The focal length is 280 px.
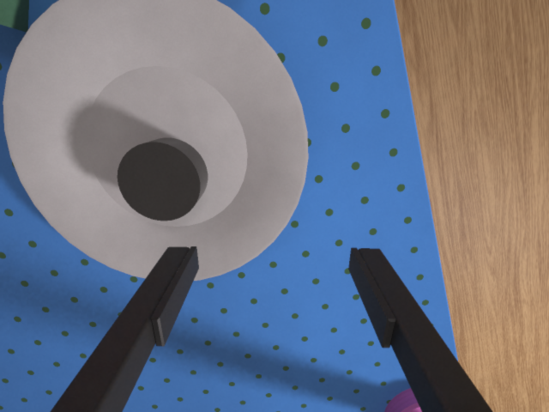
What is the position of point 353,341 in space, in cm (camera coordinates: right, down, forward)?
(8.7, 14.8, 30.3)

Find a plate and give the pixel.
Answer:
(145, 92)

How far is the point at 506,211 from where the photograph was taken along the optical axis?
96.2cm

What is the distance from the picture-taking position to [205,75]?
0.671ft

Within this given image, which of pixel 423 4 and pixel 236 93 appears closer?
pixel 236 93

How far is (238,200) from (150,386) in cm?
25.2

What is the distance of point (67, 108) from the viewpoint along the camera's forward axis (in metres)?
0.207

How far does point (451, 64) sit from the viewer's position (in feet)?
2.621

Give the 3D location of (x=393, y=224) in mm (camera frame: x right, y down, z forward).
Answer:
(110, 17, 256)

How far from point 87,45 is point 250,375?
0.344 metres

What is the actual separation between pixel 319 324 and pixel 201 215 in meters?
0.170

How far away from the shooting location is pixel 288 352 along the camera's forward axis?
1.003 feet

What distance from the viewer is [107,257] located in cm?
24.0

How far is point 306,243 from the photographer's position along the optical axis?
0.260 metres

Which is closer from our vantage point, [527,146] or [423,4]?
[423,4]

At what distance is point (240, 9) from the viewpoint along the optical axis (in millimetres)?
196

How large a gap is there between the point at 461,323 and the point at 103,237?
4.419ft

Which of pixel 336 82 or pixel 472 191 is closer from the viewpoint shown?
pixel 336 82

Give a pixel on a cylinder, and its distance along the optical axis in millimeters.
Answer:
(162,178), 203 millimeters
